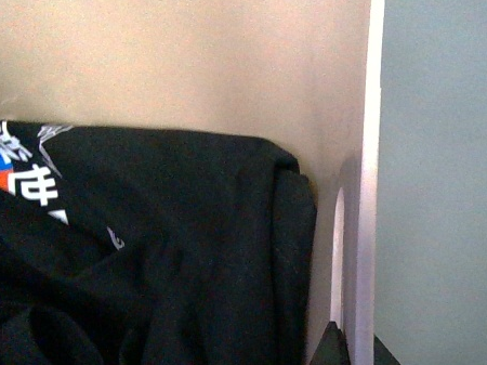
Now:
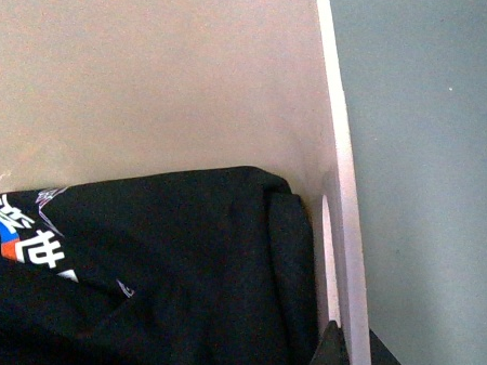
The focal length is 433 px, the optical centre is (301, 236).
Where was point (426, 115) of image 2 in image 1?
[454, 71]
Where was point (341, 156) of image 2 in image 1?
moved
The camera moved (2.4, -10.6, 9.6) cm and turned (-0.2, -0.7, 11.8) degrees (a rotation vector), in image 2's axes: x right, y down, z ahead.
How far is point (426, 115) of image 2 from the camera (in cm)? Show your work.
Same point in image 1: (454, 71)
Lens distortion: small
With the camera's turn undone = (454, 71) rotated by (0.2, 0.7, -11.8) degrees = (423, 40)
Parallax in y = 40 - 115 = -75 px
Pixels from centre = 40 - 236 = -196 px
Depth = (focal length * move down - pixels from centre * move ahead) / parallax = (433 * (-10.6) - (-196) * 9.6) / (-75) = (-4589.8 - (-1881.6)) / (-75) = -2708.2 / (-75) = 36.1 cm
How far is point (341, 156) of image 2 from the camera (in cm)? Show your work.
Same point in image 1: it moved, so can't triangulate
Estimated depth ≈ 8.1 cm
